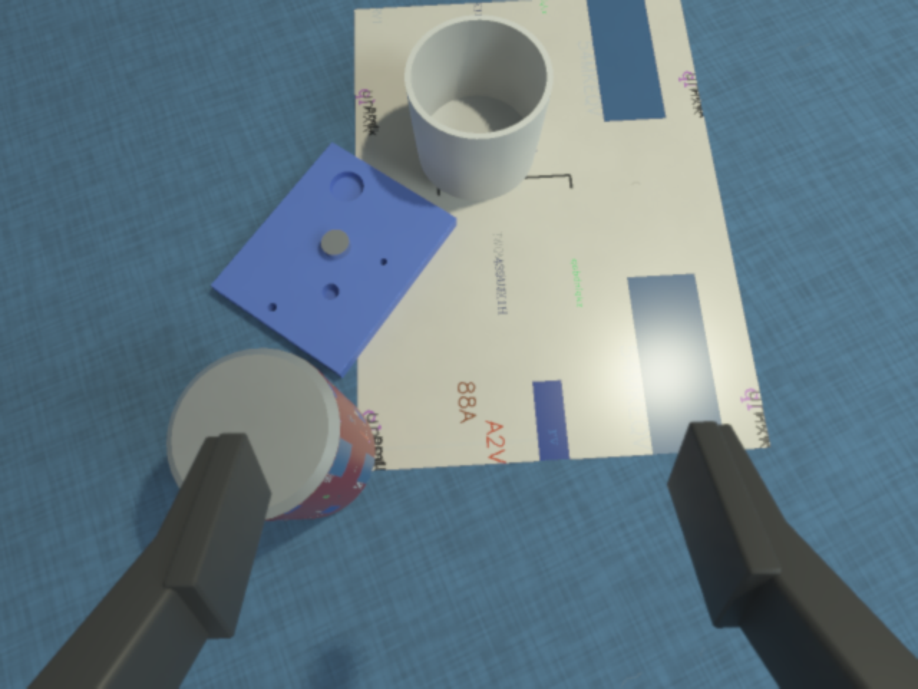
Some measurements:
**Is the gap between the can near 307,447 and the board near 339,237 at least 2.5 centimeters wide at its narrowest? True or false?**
False

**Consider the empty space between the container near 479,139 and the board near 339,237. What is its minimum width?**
1.5 centimeters

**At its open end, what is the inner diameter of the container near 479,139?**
7.9 centimeters

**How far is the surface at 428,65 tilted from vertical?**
2°

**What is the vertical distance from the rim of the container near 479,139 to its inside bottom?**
6.4 centimeters

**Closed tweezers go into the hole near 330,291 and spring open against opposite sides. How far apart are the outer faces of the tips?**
1.1 centimeters

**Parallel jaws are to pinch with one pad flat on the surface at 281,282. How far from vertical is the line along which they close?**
0°

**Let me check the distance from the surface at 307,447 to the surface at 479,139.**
19.4 centimeters

